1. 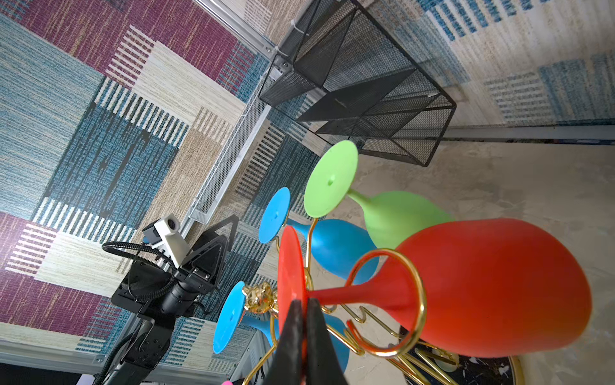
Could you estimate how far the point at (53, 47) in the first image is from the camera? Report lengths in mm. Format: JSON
{"answer_mm": 502}
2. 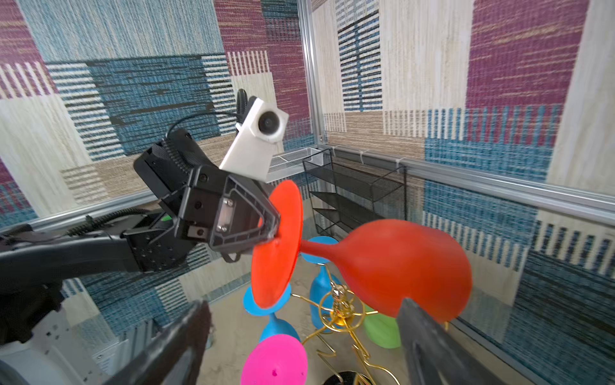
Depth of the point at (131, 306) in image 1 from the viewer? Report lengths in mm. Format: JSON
{"answer_mm": 380}
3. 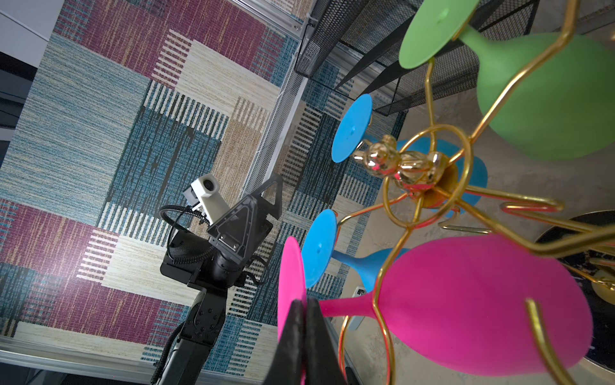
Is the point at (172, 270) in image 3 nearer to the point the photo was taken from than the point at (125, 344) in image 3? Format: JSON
{"answer": true}
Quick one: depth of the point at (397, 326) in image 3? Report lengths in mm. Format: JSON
{"answer_mm": 125}
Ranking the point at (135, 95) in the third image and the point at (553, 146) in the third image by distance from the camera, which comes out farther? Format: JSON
{"answer": "point at (135, 95) in the third image"}
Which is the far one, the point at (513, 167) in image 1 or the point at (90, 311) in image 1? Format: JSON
{"answer": "point at (90, 311) in image 1"}
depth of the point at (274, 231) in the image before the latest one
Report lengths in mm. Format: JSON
{"answer_mm": 154}
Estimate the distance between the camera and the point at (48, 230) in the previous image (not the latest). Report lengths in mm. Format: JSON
{"answer_mm": 521}
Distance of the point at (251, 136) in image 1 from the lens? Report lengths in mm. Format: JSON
{"answer_mm": 619}
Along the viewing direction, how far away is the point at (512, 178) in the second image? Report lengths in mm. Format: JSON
{"answer_mm": 379}
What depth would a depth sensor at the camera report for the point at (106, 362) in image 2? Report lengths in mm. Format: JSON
{"answer_mm": 613}
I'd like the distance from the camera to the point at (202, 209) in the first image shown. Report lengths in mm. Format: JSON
{"answer_mm": 650}
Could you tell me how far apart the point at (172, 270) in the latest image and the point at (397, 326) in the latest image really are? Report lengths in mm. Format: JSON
{"answer_mm": 357}
